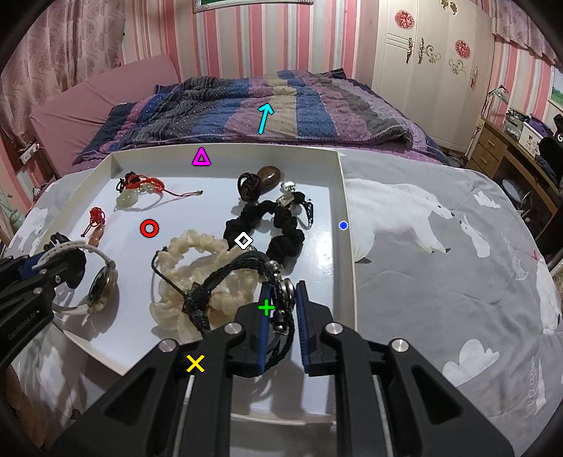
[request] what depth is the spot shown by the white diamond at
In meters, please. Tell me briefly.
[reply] 0.182 m.
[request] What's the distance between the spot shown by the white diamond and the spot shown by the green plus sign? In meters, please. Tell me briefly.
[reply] Just about 0.096 m.
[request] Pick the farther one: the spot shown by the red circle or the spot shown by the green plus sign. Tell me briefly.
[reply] the spot shown by the red circle
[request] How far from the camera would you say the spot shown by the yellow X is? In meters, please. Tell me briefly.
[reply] About 0.060 m.
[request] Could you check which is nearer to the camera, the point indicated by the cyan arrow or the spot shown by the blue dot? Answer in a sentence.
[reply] The spot shown by the blue dot is closer to the camera.
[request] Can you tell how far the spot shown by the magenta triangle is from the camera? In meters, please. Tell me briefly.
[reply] 0.236 m or so.
